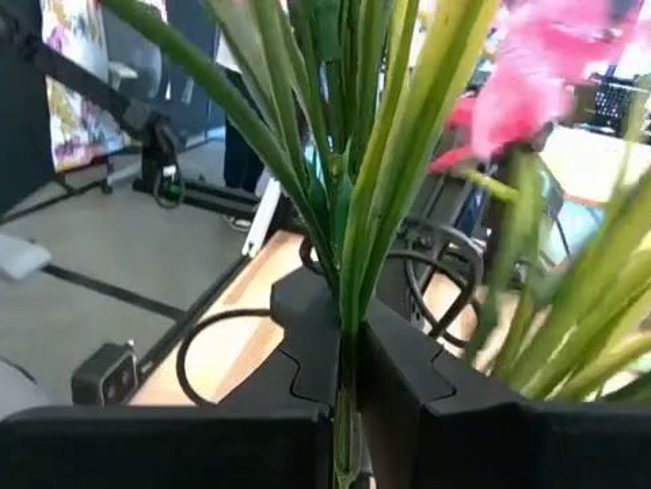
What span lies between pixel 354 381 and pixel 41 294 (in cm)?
201.0

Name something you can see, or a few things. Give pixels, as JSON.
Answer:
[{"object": "pink blooms", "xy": [530, 75]}]

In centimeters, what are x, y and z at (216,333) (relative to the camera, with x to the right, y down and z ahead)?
(-12.1, 9.8, 48.5)

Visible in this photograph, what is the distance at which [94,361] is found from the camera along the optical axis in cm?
34.4

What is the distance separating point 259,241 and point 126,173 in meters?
2.444

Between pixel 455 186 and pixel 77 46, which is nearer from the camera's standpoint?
pixel 455 186

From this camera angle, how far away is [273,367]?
69mm

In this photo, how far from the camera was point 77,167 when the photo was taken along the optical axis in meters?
2.641

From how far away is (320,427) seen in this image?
0.036m

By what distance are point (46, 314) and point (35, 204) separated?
3.271 ft

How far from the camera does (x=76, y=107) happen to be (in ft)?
8.162

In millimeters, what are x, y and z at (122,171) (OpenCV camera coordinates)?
(-1296, -463, 2766)

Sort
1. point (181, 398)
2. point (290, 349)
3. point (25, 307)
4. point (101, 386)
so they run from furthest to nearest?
point (25, 307) > point (181, 398) > point (101, 386) > point (290, 349)

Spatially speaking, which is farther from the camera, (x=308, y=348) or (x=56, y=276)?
(x=56, y=276)

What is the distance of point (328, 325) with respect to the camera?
85 mm

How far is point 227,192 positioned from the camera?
2.615 ft

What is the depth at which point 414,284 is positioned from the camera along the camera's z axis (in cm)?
36.0

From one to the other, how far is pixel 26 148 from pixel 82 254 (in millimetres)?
732
